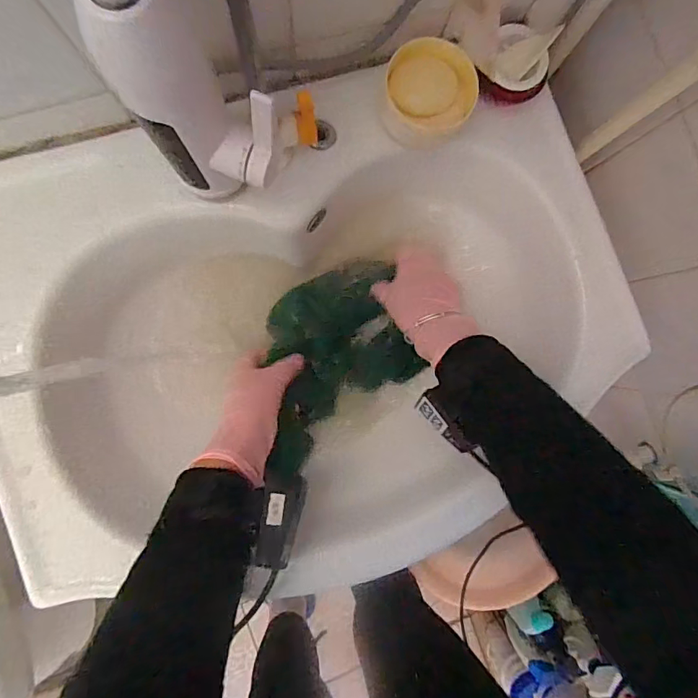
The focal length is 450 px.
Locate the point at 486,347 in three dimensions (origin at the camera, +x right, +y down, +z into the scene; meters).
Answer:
(0.130, -0.002, 0.417)

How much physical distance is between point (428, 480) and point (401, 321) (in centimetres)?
17.5

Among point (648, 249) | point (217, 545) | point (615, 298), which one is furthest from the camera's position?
point (648, 249)

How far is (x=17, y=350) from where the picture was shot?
41.2cm

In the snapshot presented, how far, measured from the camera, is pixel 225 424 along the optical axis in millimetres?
426

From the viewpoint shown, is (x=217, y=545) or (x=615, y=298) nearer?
(x=217, y=545)

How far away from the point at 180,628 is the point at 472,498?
294mm

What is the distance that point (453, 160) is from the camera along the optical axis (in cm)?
49.9

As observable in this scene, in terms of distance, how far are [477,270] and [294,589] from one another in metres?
0.38

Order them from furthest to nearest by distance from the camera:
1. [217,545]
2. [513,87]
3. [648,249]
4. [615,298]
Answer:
[648,249] → [615,298] → [513,87] → [217,545]

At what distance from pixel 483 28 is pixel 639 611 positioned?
0.38 m

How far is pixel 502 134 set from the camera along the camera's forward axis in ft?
1.54

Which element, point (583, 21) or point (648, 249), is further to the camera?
point (648, 249)

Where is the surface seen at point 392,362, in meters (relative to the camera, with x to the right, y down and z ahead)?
(0.055, 0.015, 0.554)

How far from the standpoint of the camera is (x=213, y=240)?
0.51 m

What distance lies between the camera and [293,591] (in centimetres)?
44.0

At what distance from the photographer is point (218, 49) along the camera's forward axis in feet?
0.96

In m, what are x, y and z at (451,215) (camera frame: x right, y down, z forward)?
(0.123, -0.160, 0.521)

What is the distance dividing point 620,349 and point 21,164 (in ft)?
1.94

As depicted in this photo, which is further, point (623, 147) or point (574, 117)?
point (574, 117)

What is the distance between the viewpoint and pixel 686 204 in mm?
432

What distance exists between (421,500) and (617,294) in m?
0.30

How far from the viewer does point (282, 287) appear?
0.54 metres
